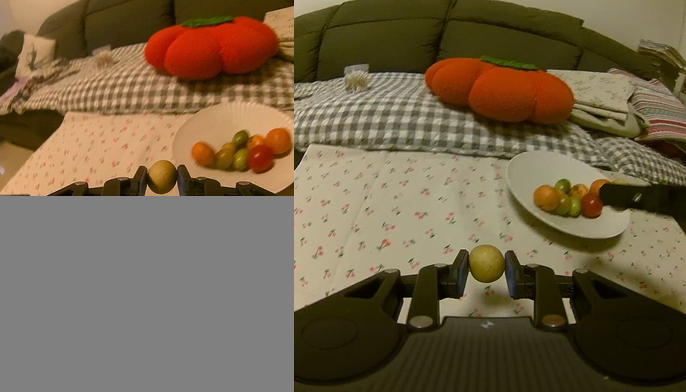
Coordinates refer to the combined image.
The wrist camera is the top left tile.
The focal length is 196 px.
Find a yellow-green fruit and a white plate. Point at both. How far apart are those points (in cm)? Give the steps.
Yellow-green fruit: pixel (162, 177), depth ≈ 12.6 cm
White plate: pixel (215, 120), depth ≈ 34.3 cm
Offset across the image ≈ 10.3 cm
Depth offset = 34.3 - 12.6 = 21.7 cm
Distance = √(offset across the image² + depth offset²) = √(10.3² + 21.7²) = 24.0 cm
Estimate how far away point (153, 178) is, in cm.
12.7
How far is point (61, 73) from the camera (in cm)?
90.5
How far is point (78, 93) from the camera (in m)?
0.55
